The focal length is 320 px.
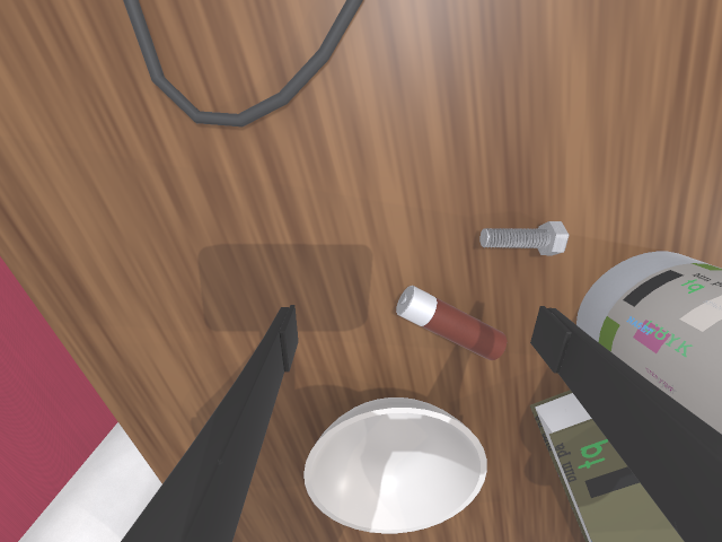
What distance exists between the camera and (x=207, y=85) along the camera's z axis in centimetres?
11.2

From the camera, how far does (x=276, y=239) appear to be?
0.133 m

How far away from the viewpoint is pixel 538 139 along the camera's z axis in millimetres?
121

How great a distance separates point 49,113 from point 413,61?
131 mm

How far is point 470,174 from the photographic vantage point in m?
0.125

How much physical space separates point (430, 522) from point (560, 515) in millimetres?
107

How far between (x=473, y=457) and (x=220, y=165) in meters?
0.173

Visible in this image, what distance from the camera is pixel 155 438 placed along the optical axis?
0.174 metres

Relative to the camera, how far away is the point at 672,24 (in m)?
0.108

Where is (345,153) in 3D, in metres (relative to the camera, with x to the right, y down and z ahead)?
(-0.006, -0.045, 0.121)

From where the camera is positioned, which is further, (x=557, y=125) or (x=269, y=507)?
(x=269, y=507)

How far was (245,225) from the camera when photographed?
131 mm

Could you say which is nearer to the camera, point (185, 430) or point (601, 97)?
point (601, 97)

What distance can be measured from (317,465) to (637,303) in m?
0.157

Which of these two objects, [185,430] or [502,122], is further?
[185,430]

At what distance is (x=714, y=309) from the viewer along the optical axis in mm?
103

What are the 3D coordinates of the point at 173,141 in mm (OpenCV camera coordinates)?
(-70, -48, 118)
